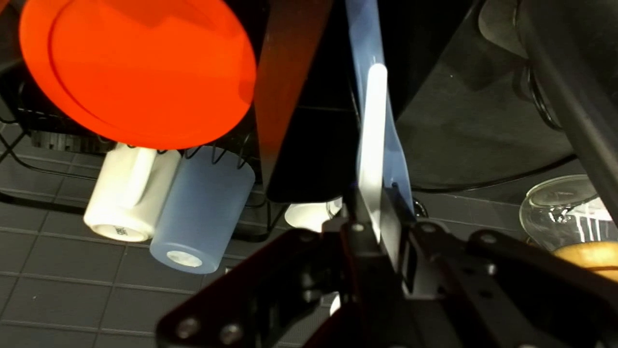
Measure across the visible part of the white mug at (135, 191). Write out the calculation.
True size ≈ 6.9 cm
Edge pixels: (97, 178), (164, 202)
Size in pixels = √((164 − 97)² + (202 − 178)²) = 71 px
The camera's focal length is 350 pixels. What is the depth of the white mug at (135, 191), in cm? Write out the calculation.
Depth = focal length × true size / size in pixels = 350 × 6.9 / 71 = 34.0 cm
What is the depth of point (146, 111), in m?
0.29
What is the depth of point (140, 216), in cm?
35.0
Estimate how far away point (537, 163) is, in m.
0.49
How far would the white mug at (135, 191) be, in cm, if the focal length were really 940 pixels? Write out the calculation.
Depth = focal length × true size / size in pixels = 940 × 6.9 / 71 = 91.4 cm
